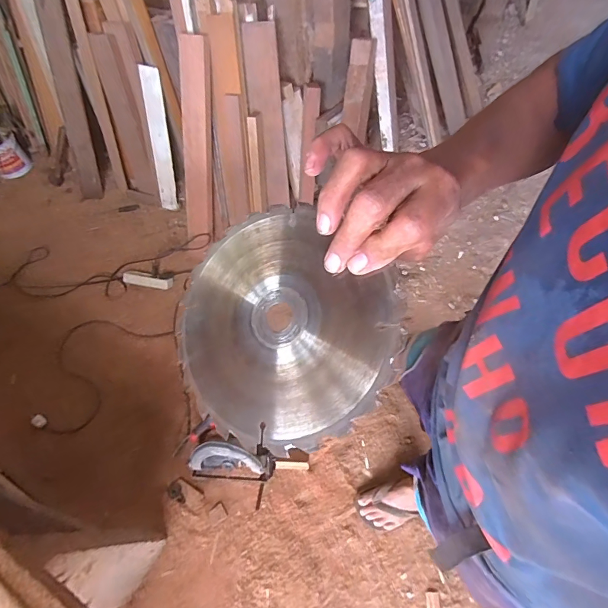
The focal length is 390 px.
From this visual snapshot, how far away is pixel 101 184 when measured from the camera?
6.260ft

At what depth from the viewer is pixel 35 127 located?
1950 millimetres

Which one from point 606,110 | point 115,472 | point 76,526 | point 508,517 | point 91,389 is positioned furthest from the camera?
point 91,389

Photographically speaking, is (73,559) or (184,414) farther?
(184,414)

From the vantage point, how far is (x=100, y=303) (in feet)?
5.192

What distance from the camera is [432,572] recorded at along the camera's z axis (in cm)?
116.3

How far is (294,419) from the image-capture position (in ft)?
0.858

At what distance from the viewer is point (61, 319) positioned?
153.6 cm

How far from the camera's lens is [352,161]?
23.3cm

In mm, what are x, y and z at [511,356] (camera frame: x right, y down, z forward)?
(163, 39, 319)

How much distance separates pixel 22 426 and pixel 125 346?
1.300 feet

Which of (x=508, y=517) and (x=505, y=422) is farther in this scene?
(x=508, y=517)

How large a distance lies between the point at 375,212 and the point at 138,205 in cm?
188.7

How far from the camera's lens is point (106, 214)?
6.041 ft

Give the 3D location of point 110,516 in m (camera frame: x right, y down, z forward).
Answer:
(-0.569, 0.606, 1.221)

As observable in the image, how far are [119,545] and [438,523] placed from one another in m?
0.754

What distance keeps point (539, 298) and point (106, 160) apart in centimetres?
210.9

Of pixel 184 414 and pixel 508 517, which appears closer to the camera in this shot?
pixel 508 517

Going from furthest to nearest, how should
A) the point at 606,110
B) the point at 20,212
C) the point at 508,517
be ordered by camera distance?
the point at 20,212 > the point at 508,517 > the point at 606,110

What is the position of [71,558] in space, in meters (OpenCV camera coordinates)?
(-0.445, 0.473, 0.803)

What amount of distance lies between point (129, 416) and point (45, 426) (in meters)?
0.277

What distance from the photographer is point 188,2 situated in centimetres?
110.5

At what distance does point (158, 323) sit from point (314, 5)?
1.299 meters
